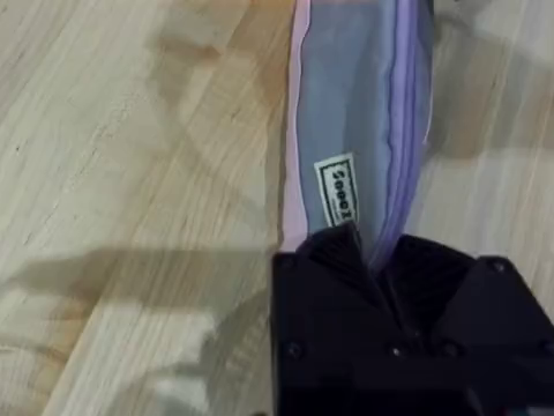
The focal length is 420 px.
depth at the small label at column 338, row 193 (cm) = 19.8
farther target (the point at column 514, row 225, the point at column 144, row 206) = point at column 514, row 225
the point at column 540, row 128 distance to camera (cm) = 31.8
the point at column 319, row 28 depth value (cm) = 22.5
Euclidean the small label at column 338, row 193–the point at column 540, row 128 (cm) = 21.2
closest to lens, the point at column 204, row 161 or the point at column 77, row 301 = point at column 77, row 301
